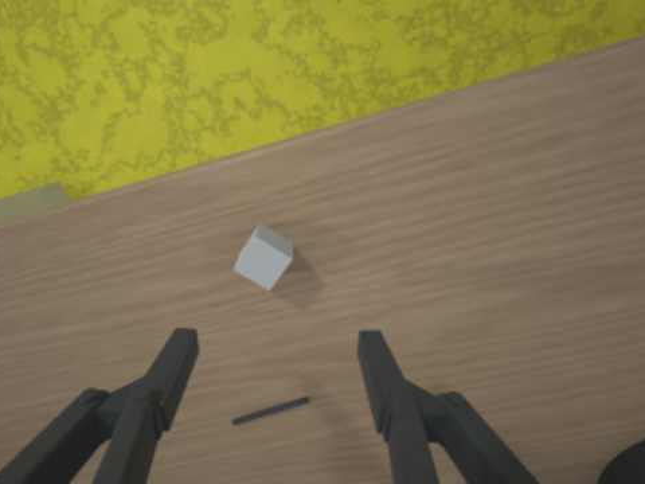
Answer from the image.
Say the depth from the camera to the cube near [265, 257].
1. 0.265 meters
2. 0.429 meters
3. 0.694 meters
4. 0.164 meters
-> 4
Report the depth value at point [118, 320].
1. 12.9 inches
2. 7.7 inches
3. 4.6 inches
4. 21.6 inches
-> 2
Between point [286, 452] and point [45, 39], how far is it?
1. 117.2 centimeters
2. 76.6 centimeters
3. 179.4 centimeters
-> 1
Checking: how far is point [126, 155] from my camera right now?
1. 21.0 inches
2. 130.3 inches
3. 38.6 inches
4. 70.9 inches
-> 3
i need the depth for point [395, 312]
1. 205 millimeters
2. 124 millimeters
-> 1
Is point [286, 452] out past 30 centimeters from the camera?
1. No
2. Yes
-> 1
